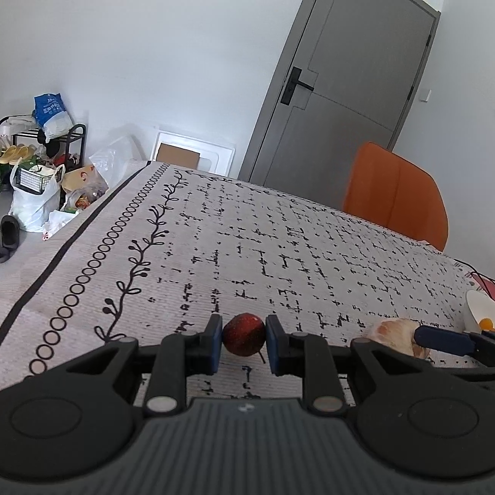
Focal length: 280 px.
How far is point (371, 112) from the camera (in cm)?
148.0
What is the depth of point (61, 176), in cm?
123.7
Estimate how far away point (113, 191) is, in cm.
30.6
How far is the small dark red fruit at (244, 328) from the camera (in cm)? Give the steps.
Physical size ≈ 2.2 cm
Opposite edges: (244, 313), (244, 356)
Size in the image = 356 - 313 = 43 px
Depth = focal length × physical size / size in the image = 280 × 2.2 / 43 = 14.3 cm
